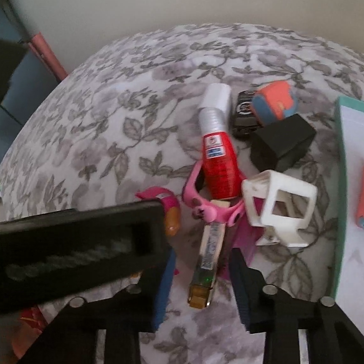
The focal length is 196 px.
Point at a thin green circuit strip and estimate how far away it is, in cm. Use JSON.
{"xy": [207, 257], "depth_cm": 13.0}
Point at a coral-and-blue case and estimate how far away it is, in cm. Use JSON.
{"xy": [274, 103], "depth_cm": 14.6}
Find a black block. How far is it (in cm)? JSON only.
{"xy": [282, 143], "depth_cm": 12.9}
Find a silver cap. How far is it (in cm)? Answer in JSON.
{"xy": [215, 97], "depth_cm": 16.3}
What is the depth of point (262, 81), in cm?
21.6
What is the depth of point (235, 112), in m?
0.171
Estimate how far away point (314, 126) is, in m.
0.173
